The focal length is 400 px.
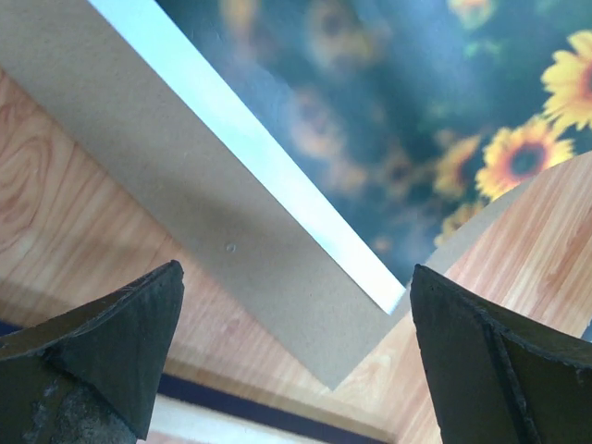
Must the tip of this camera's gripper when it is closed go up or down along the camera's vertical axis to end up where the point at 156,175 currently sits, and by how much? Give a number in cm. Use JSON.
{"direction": "up", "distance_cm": 3.7}

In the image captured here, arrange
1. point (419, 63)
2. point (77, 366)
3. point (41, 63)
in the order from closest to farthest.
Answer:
point (77, 366), point (41, 63), point (419, 63)

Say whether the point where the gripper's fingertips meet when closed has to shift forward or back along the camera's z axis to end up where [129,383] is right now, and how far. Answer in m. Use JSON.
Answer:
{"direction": "back", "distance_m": 0.046}

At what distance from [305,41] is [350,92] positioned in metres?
0.029

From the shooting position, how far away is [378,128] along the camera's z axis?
0.604 ft

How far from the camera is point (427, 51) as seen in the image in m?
0.181

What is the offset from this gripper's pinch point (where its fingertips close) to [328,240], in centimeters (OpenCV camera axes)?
(1.6, -1.0, 3.9)

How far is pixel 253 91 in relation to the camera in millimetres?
158

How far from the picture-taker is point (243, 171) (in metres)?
0.164

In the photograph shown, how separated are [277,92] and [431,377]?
119 mm

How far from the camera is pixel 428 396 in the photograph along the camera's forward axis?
24.8 cm

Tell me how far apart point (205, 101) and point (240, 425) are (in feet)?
0.450

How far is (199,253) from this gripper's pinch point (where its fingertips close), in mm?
43

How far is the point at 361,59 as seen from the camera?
0.173 meters

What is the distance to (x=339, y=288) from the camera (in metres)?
0.196

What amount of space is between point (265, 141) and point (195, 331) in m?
0.088

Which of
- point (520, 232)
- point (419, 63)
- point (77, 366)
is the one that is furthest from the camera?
point (520, 232)

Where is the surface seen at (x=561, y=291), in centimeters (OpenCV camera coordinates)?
(19.0, 5.0, 28.1)

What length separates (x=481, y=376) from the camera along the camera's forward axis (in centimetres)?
9.2

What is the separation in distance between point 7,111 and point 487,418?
0.544ft

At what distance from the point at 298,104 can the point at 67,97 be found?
85 mm

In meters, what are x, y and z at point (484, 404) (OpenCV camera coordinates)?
(0.043, 0.042, 0.091)

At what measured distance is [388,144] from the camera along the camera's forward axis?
18.8 cm

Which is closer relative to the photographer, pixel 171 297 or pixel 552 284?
pixel 171 297

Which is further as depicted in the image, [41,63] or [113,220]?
[113,220]

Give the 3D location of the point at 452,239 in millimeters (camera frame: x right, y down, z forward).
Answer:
(87, 10, 221)

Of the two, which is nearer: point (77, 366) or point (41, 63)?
point (77, 366)
